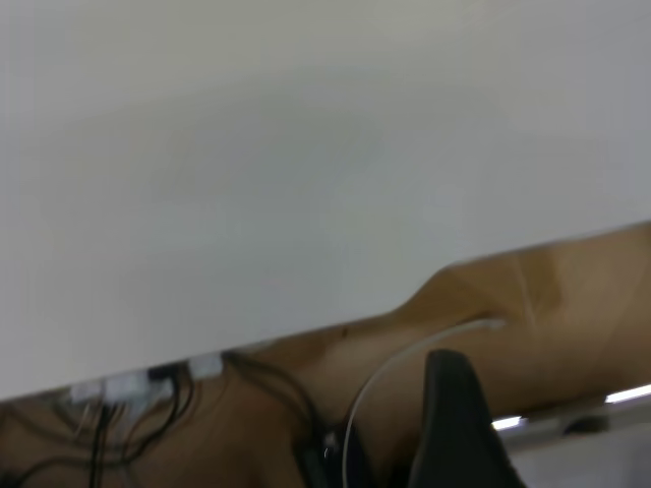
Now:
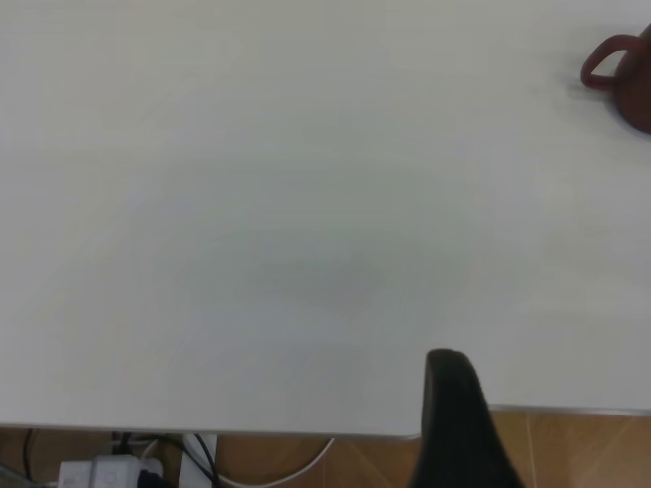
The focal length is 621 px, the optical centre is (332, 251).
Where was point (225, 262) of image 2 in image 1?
[153, 181]
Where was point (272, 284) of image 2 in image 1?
[210, 192]
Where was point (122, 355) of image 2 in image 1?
[74, 306]
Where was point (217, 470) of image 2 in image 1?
hidden
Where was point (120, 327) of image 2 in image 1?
[63, 279]
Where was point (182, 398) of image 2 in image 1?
[151, 333]
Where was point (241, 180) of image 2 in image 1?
[142, 80]
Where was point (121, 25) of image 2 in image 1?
out of view
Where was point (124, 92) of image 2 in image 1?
out of view
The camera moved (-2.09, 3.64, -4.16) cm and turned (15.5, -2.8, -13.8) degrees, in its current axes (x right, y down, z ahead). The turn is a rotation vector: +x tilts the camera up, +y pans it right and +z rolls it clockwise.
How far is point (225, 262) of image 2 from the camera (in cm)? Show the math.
Same point in image 1: (153, 181)
Lens distortion: small
Without the rotation = (153, 181) rotated by (-15.5, 2.8, 13.8) degrees = (187, 312)
Parallax in y = 312 - 262 = 50 px
Pixels from centre = 312 - 251 = 61 px
Depth = (focal length * move down - pixels from centre * move ahead) / parallax = (621 * 3.64 - 61 * (-4.16)) / 50 = (2260.44 - (-253.76)) / 50 = 2514.2 / 50 = 50.3 cm
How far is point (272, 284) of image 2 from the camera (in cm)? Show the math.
Same point in image 1: (210, 192)
Lens distortion: small
Without the rotation = (210, 192) rotated by (-15.5, 2.8, 13.8) degrees = (238, 336)
Parallax in y = 336 - 284 = 52 px
Pixels from centre = 336 - 251 = 85 px
Depth = (focal length * move down - pixels from centre * move ahead) / parallax = (621 * 3.64 - 85 * (-4.16)) / 52 = (2260.44 - (-353.6)) / 52 = 2614.04 / 52 = 50.3 cm
